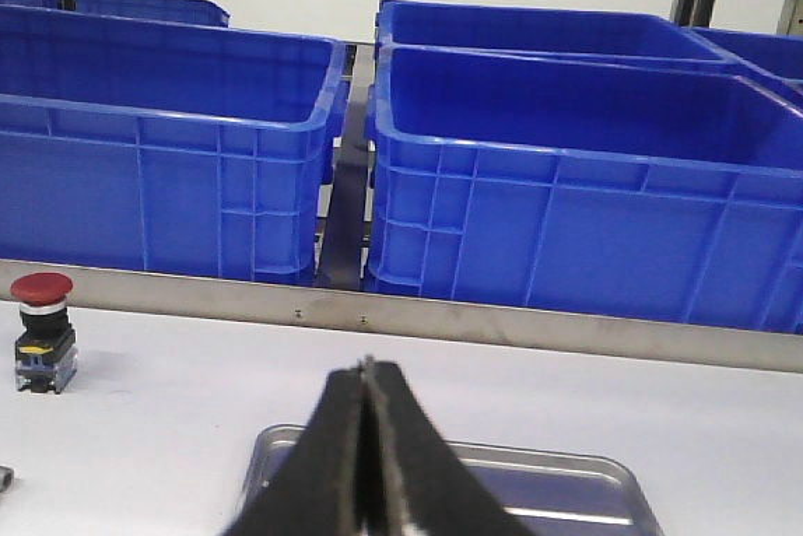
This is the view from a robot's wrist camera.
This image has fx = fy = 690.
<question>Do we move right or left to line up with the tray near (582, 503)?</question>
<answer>right</answer>
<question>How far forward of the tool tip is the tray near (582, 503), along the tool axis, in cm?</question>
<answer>22.8</answer>
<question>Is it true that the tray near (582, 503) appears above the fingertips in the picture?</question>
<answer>no</answer>
